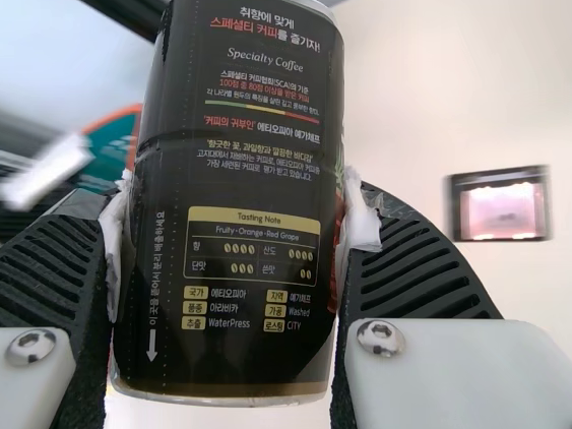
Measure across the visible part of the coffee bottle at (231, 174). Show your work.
Actual span ≈ 5.2 cm
Opposite edges: (135, 166), (343, 185)
Apparent span = √((343 − 135)² + (185 − 166)²) = 209 px
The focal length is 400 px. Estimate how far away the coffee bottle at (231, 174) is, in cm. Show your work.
Depth = focal length × actual span ÷ apparent span = 400 × 5.2 ÷ 209 = 10.0 cm
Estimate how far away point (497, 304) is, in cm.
26.5
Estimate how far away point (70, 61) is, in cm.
70.1
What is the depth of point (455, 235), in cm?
29.3
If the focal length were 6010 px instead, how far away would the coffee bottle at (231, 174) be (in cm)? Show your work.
Depth = focal length × actual span ÷ apparent span = 6010 × 5.2 ÷ 209 = 149.5 cm
